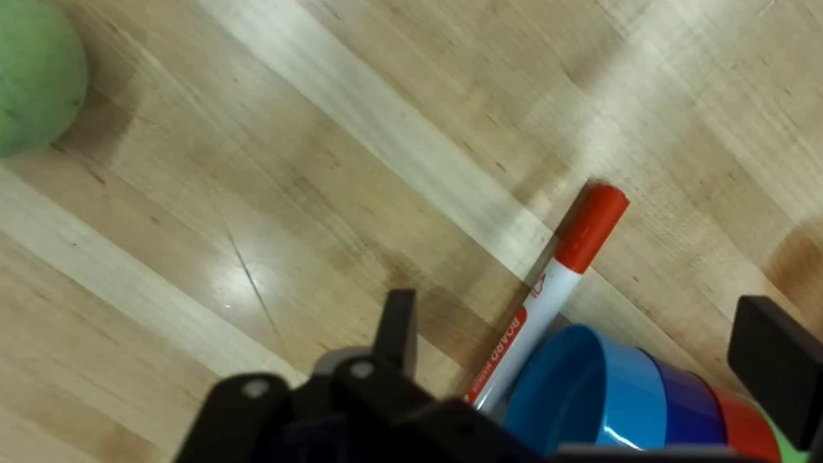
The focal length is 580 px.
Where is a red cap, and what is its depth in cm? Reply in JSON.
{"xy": [606, 204], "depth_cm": 25.3}
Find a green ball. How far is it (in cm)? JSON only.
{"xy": [25, 49], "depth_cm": 18.5}
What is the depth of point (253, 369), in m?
0.282
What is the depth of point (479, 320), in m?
0.281
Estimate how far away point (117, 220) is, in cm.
25.4
